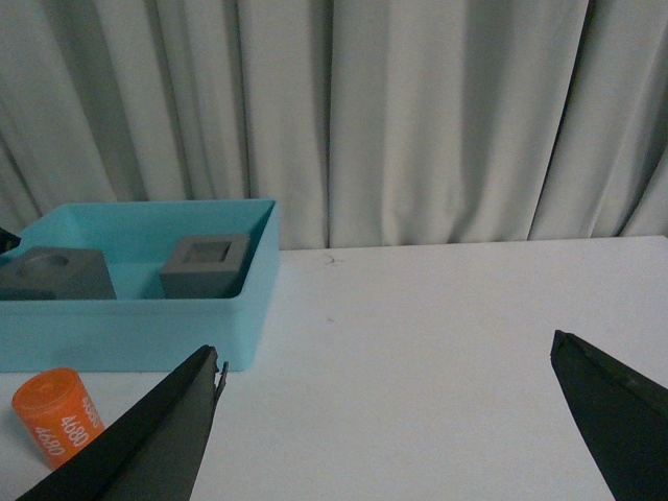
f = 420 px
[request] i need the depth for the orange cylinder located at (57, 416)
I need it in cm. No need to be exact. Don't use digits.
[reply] thirty-two centimetres
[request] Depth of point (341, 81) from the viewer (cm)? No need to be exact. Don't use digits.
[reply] fifty-two centimetres
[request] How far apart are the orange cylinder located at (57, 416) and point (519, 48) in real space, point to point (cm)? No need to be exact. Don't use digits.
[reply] sixty centimetres
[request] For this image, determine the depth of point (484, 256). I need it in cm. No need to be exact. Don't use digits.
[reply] sixty-four centimetres
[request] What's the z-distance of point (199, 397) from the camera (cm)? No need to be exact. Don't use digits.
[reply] nine centimetres
